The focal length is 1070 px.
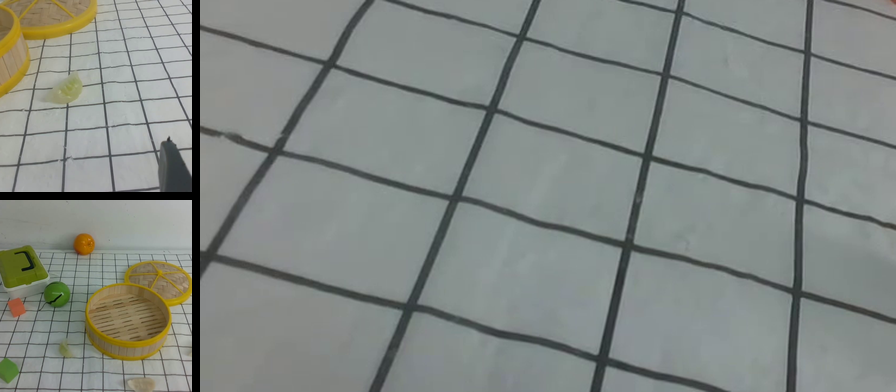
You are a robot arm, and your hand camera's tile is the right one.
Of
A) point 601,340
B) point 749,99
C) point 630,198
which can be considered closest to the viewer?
point 601,340

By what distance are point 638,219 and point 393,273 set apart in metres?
0.072

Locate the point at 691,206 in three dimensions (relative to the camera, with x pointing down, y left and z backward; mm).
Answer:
(3, -42, -311)

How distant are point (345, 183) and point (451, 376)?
0.068 m

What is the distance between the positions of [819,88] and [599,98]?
0.270 feet

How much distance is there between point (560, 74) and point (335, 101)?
7.1 cm

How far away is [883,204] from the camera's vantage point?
326mm

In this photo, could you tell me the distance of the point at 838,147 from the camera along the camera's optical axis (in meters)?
0.343

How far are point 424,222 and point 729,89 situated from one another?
121 mm

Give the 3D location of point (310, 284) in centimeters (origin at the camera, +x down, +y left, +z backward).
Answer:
(2.1, 5.7, -26.7)

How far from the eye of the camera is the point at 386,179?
0.973 feet

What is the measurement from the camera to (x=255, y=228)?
276 mm

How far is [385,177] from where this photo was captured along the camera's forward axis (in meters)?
0.297

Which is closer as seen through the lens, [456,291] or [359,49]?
[456,291]

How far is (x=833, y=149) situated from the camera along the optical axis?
1.119 ft

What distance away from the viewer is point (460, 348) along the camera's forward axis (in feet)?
0.853

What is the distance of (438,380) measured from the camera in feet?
0.828

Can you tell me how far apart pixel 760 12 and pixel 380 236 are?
18.1 centimetres

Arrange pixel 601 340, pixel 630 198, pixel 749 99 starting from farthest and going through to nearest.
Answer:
pixel 749 99
pixel 630 198
pixel 601 340

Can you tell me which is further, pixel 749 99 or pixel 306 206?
pixel 749 99

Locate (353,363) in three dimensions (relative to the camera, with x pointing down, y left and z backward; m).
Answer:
(0.039, 0.045, -0.252)

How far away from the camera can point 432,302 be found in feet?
0.882

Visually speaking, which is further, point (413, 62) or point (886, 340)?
point (413, 62)
